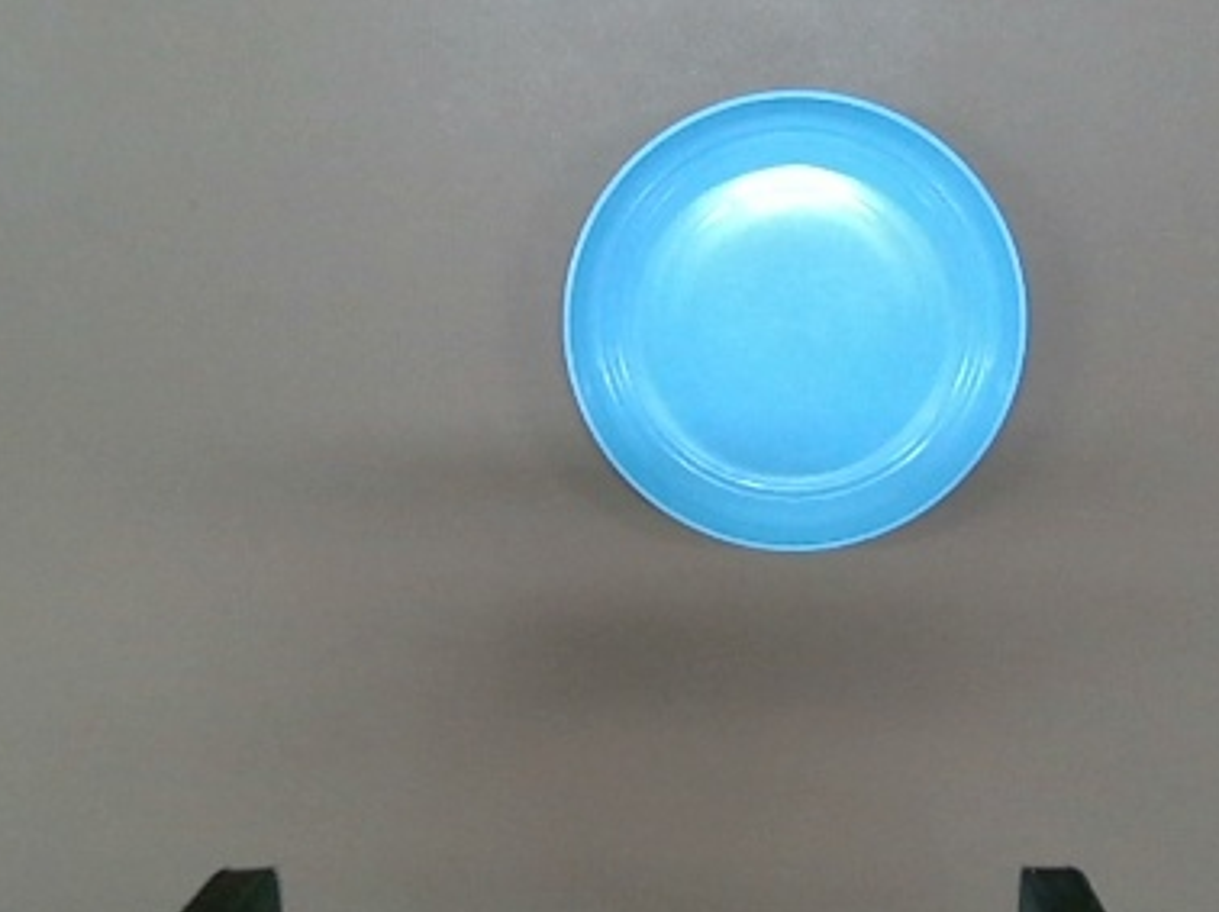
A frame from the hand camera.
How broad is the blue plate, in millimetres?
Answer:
The width of the blue plate is 196 mm.
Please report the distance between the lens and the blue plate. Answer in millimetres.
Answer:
The blue plate is at a depth of 549 mm.
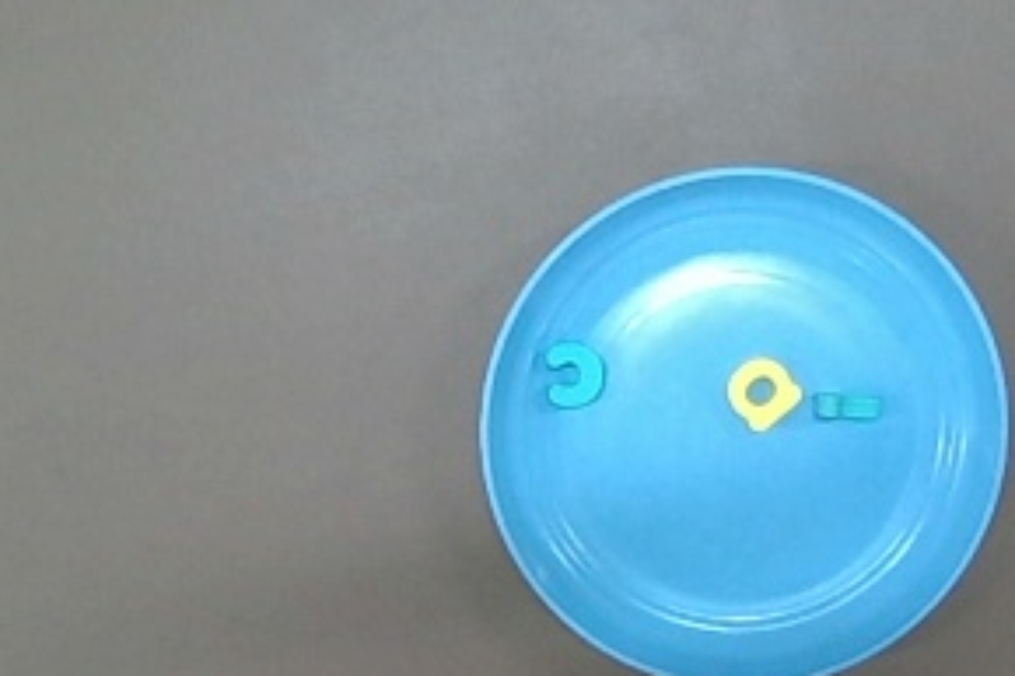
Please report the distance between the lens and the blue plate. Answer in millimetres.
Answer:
The blue plate is at a depth of 521 mm.
